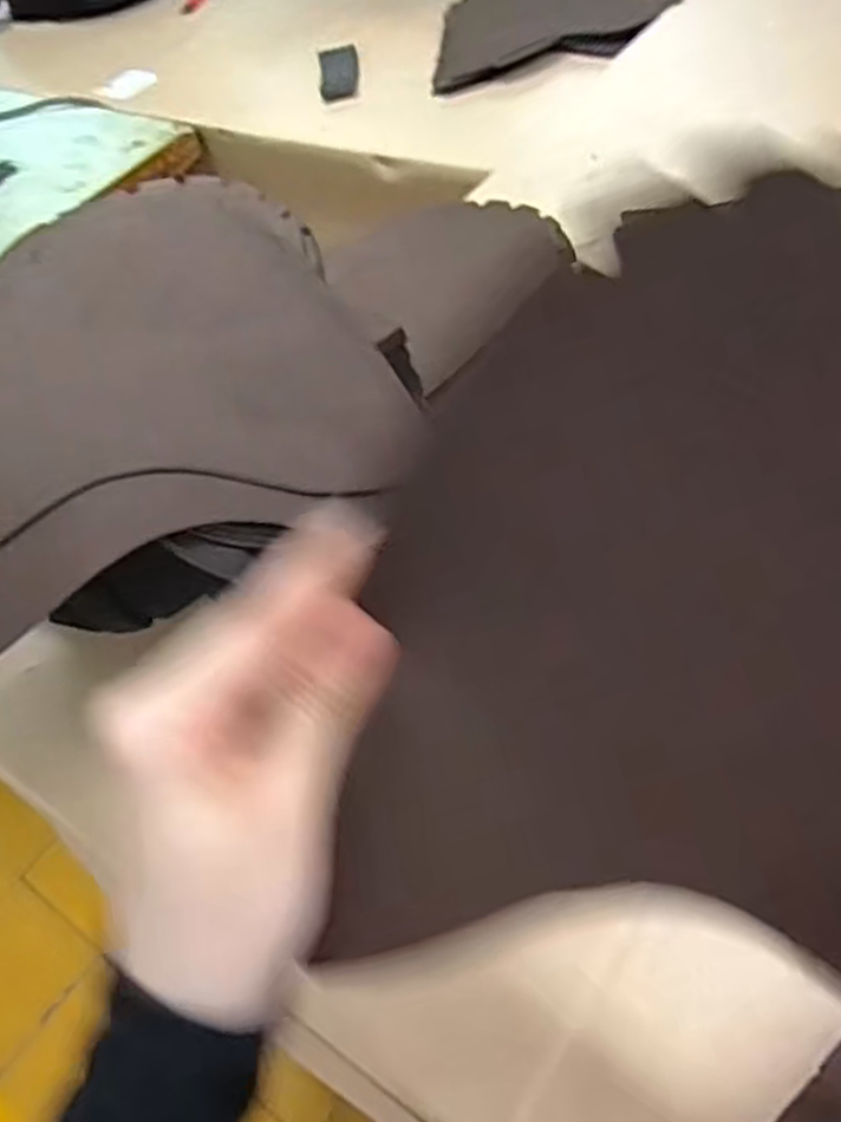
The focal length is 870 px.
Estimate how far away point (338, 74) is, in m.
1.216
